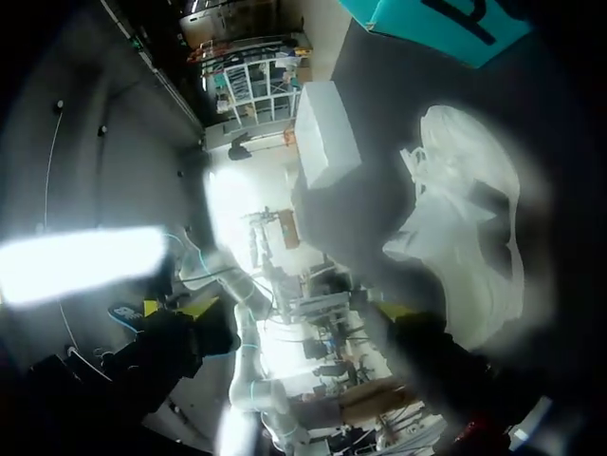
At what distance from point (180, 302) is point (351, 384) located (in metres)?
3.90

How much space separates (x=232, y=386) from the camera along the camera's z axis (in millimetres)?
508

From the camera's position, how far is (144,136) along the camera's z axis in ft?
7.66

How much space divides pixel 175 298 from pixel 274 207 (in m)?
2.91

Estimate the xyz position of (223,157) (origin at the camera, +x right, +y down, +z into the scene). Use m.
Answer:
(-1.861, -1.853, 4.593)

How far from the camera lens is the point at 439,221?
14.1cm

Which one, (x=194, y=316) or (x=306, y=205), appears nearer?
(x=194, y=316)

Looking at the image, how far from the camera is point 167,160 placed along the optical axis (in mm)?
3257

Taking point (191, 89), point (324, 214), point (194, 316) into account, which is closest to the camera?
point (194, 316)

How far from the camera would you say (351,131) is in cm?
49.7

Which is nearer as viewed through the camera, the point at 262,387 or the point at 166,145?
the point at 262,387

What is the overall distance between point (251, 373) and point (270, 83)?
181.96 inches

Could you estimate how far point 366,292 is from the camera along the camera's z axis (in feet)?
6.40

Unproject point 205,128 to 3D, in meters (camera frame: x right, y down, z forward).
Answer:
(-2.528, -2.808, 4.602)

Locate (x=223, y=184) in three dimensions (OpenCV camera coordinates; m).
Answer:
(-1.800, -1.120, 4.588)

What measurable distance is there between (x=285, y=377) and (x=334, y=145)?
5.47 m

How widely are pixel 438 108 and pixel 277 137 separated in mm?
5072

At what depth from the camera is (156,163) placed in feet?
9.45

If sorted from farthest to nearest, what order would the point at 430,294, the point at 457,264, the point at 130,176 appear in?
1. the point at 130,176
2. the point at 430,294
3. the point at 457,264

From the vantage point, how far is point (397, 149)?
33.2cm

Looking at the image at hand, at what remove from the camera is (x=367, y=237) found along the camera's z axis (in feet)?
1.96

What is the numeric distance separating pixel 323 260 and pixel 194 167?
4020 mm

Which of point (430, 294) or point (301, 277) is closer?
point (430, 294)
